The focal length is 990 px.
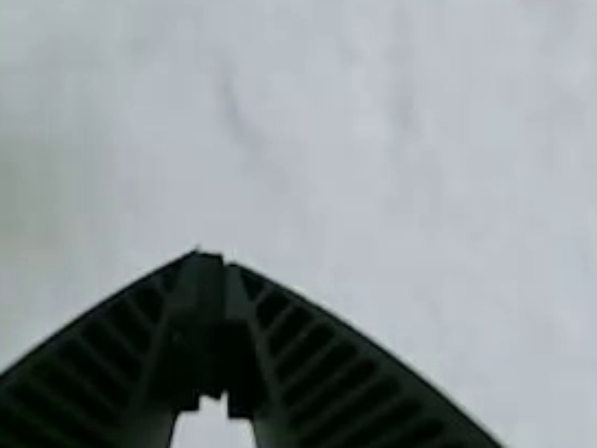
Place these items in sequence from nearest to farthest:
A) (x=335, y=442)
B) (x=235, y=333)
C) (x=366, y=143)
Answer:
(x=335, y=442) → (x=235, y=333) → (x=366, y=143)

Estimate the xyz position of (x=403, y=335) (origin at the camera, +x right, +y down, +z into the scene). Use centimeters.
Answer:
(1.9, 2.0, 18.4)

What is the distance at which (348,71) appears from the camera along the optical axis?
17.9cm

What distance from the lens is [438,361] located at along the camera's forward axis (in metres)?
0.18

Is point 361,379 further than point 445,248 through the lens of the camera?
No

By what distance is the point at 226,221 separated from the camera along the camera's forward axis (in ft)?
0.61

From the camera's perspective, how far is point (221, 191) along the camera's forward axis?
184 millimetres

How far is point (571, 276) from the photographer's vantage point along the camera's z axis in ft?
0.59

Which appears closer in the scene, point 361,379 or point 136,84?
point 361,379

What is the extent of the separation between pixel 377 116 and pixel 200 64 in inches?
1.35

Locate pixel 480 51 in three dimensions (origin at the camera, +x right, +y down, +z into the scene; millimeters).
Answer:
(33, -31, 176)

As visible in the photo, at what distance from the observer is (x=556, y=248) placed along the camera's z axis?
17.9 cm

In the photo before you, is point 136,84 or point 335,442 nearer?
point 335,442

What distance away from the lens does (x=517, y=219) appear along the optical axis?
17.9cm

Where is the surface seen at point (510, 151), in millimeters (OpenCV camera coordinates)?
(38, -13, 178)

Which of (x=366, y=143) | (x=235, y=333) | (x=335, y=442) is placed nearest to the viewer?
(x=335, y=442)

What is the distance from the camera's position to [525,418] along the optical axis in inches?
7.22

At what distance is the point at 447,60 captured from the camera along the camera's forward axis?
6.95 inches

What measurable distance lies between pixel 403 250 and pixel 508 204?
0.067 ft

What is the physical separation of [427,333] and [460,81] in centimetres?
4.6
